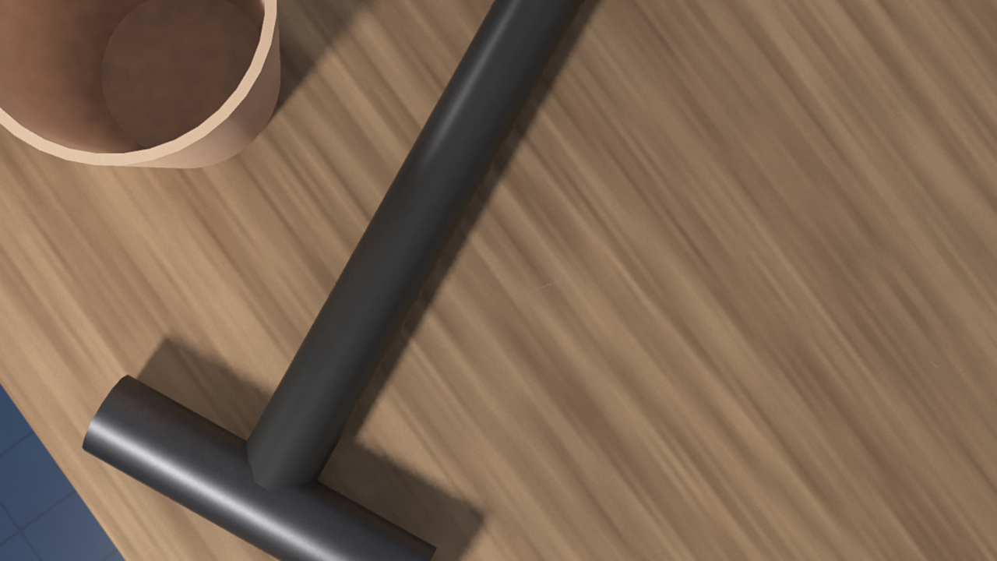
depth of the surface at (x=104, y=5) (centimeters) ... 53.3
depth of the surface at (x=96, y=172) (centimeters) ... 55.0
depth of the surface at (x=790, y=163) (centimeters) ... 55.0
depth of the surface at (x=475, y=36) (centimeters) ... 53.6
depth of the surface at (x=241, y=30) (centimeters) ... 54.9
